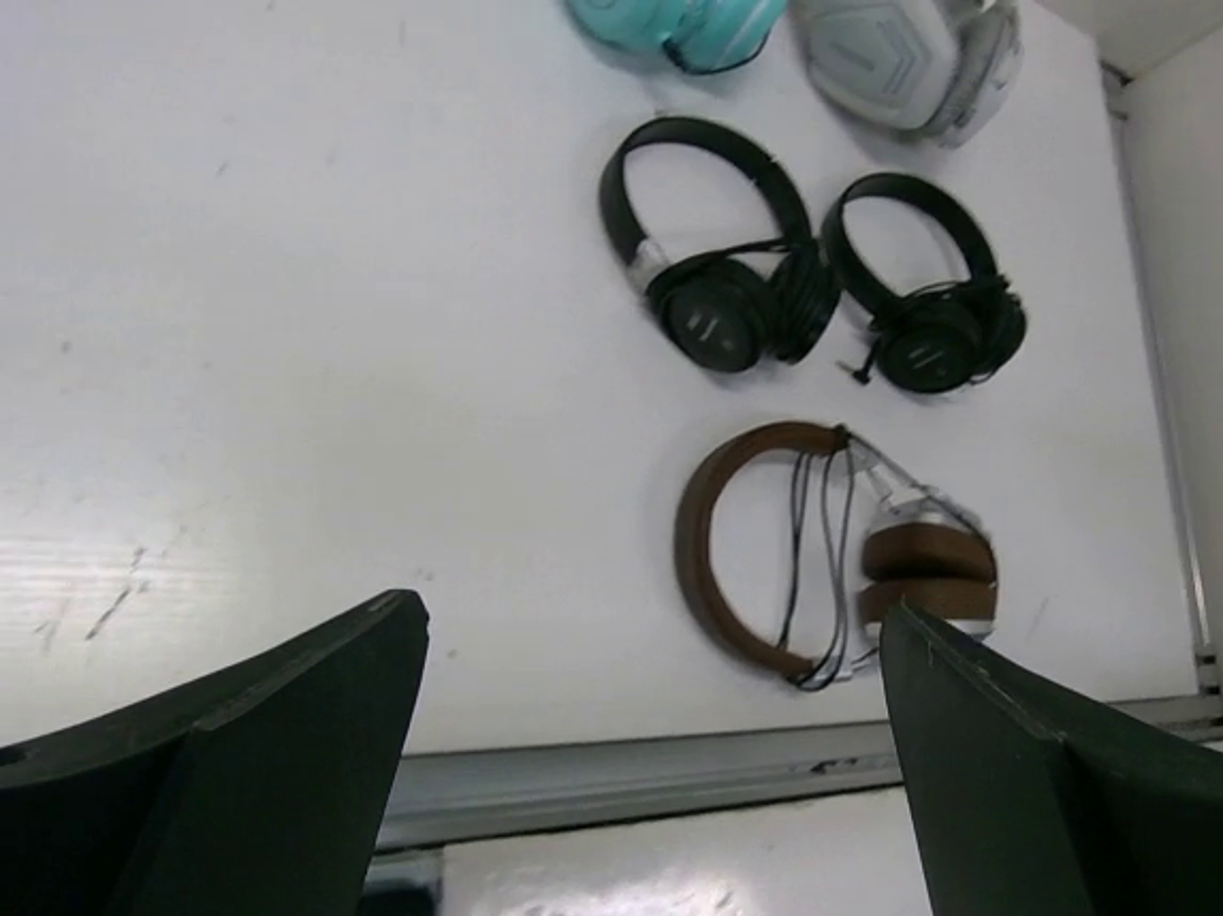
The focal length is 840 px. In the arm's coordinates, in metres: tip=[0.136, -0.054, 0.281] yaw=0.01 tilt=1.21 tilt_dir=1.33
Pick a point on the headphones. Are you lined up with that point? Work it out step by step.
Headphones: pixel (713, 304)
Where the gripper would land if lowered vertically: (331, 683)
Offset right in the picture ~ 0.166 m
Offset up in the picture ~ 0.212 m
Picture right, in the arm's axes = (cos(yaw), sin(yaw)) = (cos(0.01), sin(0.01)) = (1.000, 0.010)
Picture up, in the arm's axes = (-sin(yaw), cos(yaw)) = (-0.010, 1.000)
Move = offset right * picture right + offset up * picture up = 0.166 * (1.000, 0.010) + 0.212 * (-0.010, 1.000) = (0.164, 0.214) m
Target = tip + move = (0.136, -0.054) + (0.164, 0.214) = (0.300, 0.160) m
Length of the move = sqrt(0.164**2 + 0.214**2) = 0.270 m
Lined up (within 0.02 m)? 0.270 >= 0.02, so no
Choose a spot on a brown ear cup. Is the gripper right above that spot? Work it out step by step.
Brown ear cup: pixel (908, 549)
Where the gripper would land if lowered vertically: (331, 683)
Offset right in the picture ~ 0.315 m
Offset up in the picture ~ 0.093 m
Picture right, in the arm's axes = (cos(yaw), sin(yaw)) = (cos(0.01), sin(0.01)) = (1.000, 0.010)
Picture up, in the arm's axes = (-sin(yaw), cos(yaw)) = (-0.010, 1.000)
Move = offset right * picture right + offset up * picture up = 0.315 * (1.000, 0.010) + 0.093 * (-0.010, 1.000) = (0.314, 0.096) m
Target = tip + move = (0.136, -0.054) + (0.314, 0.096) = (0.450, 0.042) m
Length of the move = sqrt(0.314**2 + 0.096**2) = 0.328 m
Lined up (within 0.02 m)? 0.328 >= 0.02, so no
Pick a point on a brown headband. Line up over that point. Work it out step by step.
Brown headband: pixel (807, 438)
Where the gripper would land if lowered vertically: (331, 683)
Offset right in the picture ~ 0.249 m
Offset up in the picture ~ 0.156 m
Picture right, in the arm's axes = (cos(yaw), sin(yaw)) = (cos(0.01), sin(0.01)) = (1.000, 0.010)
Picture up, in the arm's axes = (-sin(yaw), cos(yaw)) = (-0.010, 1.000)
Move = offset right * picture right + offset up * picture up = 0.249 * (1.000, 0.010) + 0.156 * (-0.010, 1.000) = (0.247, 0.158) m
Target = tip + move = (0.136, -0.054) + (0.247, 0.158) = (0.383, 0.104) m
Length of the move = sqrt(0.247**2 + 0.158**2) = 0.293 m
Lined up before the move (within 0.02 m)? 0.293 >= 0.02, so no
